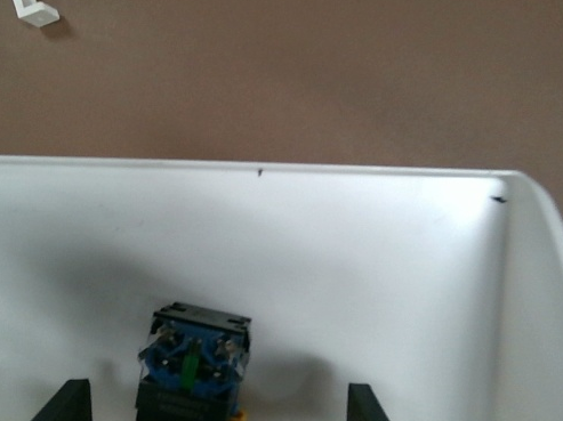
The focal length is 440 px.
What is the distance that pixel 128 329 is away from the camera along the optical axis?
0.181m

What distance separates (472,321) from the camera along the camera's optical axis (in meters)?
0.181

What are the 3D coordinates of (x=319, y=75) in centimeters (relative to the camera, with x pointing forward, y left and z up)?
(38.8, -3.2, 11.5)

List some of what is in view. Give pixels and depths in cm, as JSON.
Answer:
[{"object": "drawer floor", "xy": [363, 264], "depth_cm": 18.1}, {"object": "yellow button", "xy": [188, 387], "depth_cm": 14.9}]

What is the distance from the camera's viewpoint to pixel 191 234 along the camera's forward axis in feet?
0.579

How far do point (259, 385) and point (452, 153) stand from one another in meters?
0.280

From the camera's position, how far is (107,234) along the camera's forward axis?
176 millimetres

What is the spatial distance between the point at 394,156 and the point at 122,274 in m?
0.272

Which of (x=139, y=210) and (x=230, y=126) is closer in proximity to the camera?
(x=139, y=210)

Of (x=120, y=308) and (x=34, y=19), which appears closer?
(x=120, y=308)

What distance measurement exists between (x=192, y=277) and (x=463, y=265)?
0.109m

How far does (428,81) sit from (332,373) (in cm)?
28.6

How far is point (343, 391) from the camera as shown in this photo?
0.185 metres

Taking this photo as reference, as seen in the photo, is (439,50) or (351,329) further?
(439,50)

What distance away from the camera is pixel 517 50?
0.382 metres

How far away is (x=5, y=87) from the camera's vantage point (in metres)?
0.398

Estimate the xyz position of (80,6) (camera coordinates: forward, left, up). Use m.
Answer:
(0.395, 0.182, 0.185)

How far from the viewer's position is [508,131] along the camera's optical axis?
382 millimetres
